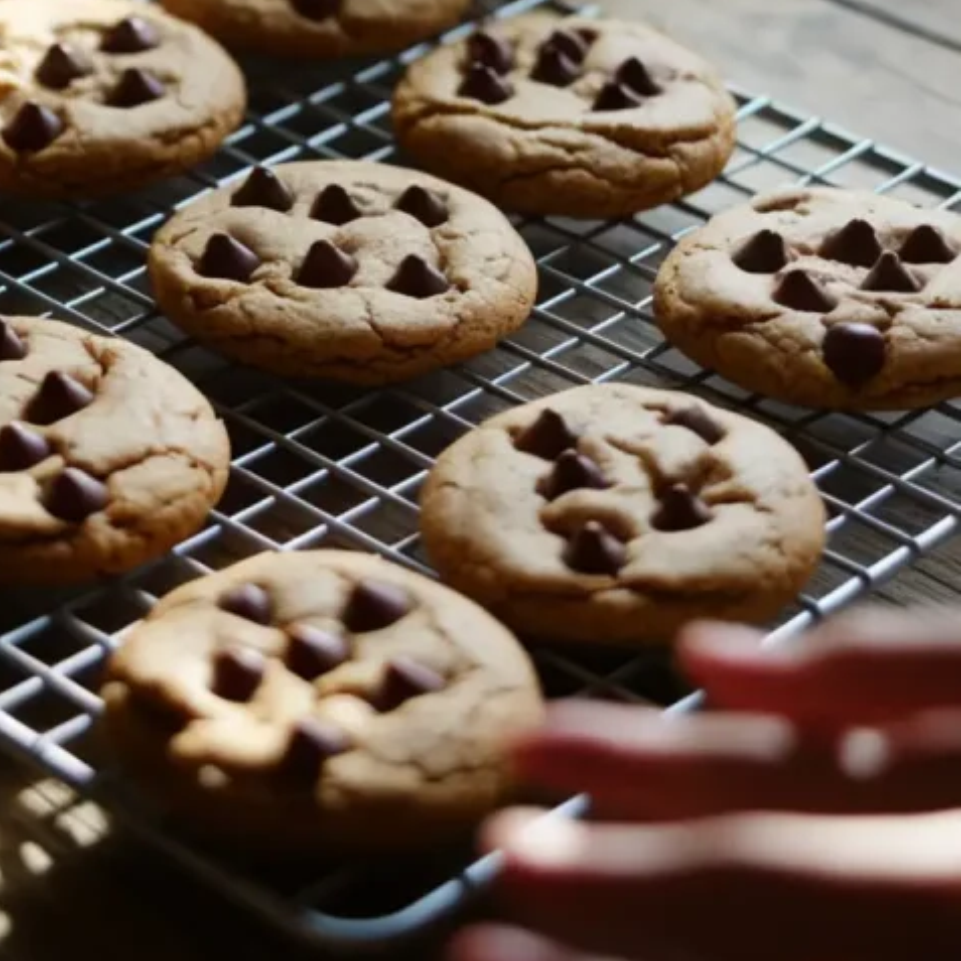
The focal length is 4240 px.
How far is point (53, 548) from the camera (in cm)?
77.7
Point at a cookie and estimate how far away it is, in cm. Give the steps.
Location: (323, 706)
Edges: (103, 694), (536, 718)
Size in pixels = √((536 - 103)² + (718 - 694)²) = 434 px
Actual size ≈ 7.6 cm
Depth = focal length × actual size / size in pixels = 4240 × 7.6 / 434 = 74.2 cm
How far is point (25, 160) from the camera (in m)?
0.89
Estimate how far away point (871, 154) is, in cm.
90.5
